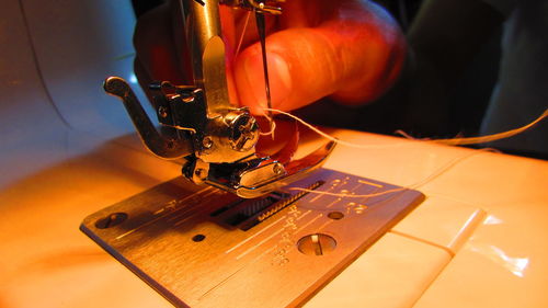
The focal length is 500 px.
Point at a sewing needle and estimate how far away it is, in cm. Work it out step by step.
Pixel: (263, 52)
Edges: (259, 11), (271, 120)
Apparent size = sqrt((271 - 259)^2 + (120 - 11)^2) = 110 px
True size ≈ 2.6 cm
Depth = focal length * true size / apparent size = 500 * 2.6 / 110 = 11.8 cm
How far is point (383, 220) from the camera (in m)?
0.12
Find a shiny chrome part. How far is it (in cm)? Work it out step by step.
Pixel: (145, 123)
Edges: (106, 79), (178, 157)
Apparent size = sqrt((178 - 106)^2 + (157 - 79)^2) = 106 px
True size ≈ 2.2 cm
Depth = focal length * true size / apparent size = 500 * 2.2 / 106 = 10.4 cm
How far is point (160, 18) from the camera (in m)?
0.18
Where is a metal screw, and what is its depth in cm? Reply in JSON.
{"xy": [244, 134], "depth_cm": 11.3}
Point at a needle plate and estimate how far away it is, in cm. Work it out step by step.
Pixel: (248, 238)
Edges: (83, 231), (422, 198)
Apparent size = sqrt((422 - 83)^2 + (231 - 198)^2) = 341 px
True size ≈ 8.2 cm
Depth = focal length * true size / apparent size = 500 * 8.2 / 341 = 12.0 cm
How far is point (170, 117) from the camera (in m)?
0.11
